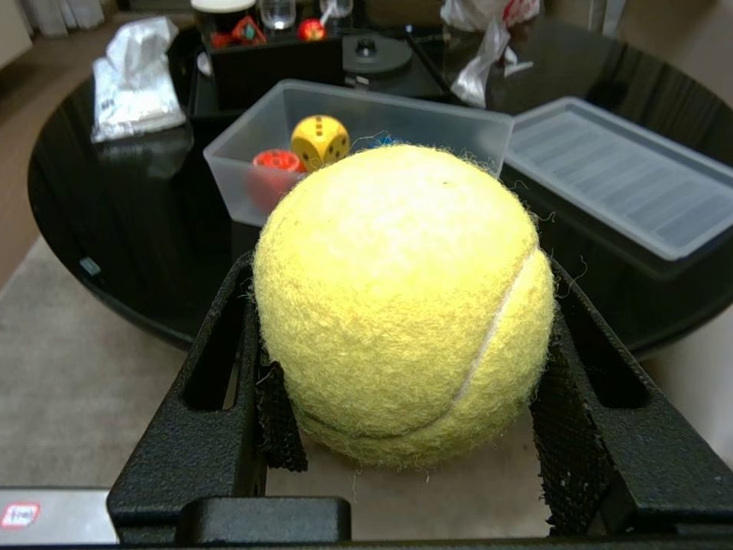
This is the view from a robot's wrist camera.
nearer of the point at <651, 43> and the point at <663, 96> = The point at <663, 96>
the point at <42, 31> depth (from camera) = 1.98m
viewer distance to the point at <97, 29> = 2.04m
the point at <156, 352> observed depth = 0.88m
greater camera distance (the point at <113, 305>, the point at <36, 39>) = The point at <36, 39>
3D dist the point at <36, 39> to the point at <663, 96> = 2.27m
